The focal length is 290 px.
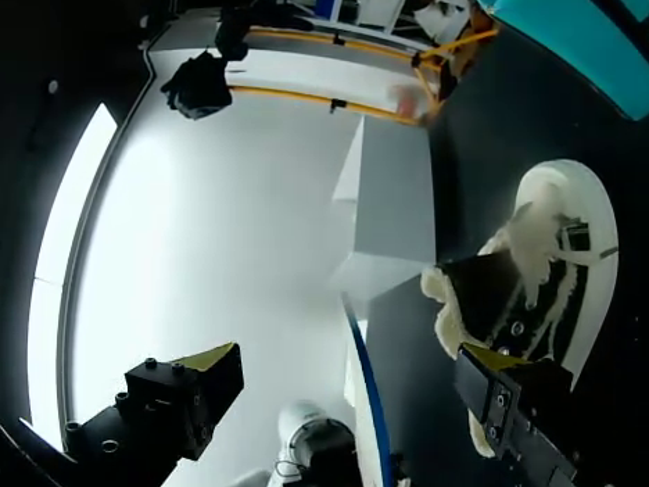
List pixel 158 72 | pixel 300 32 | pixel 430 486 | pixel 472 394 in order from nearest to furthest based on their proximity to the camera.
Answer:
pixel 472 394, pixel 430 486, pixel 300 32, pixel 158 72

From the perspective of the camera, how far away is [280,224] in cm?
180.0

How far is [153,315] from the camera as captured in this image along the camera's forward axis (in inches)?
62.12

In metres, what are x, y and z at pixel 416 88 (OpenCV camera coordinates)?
(0.710, -1.241, 2.012)

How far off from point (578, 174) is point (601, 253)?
6.3cm

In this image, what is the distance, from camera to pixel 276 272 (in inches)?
68.00

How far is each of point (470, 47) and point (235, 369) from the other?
2230mm

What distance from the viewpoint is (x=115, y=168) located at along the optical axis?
69.99 inches

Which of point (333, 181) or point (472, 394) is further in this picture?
point (333, 181)

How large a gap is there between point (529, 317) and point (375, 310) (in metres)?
0.614

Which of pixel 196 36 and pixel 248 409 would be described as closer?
pixel 248 409

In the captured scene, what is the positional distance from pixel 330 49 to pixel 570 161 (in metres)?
2.212

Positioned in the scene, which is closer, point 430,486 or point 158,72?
point 430,486

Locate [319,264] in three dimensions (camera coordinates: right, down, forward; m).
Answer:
(-0.030, 0.125, 1.764)

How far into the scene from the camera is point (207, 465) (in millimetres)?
1309

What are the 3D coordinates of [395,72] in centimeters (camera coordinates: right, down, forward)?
(51.5, -129.4, 189.9)

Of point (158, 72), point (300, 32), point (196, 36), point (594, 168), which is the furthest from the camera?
point (158, 72)

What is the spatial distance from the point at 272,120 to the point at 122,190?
1226 millimetres

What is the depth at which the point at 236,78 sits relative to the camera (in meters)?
2.107

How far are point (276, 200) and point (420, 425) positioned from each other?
5.301 ft

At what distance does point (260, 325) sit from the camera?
164.1 centimetres

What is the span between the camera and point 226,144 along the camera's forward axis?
74.60 inches

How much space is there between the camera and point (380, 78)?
1991 mm
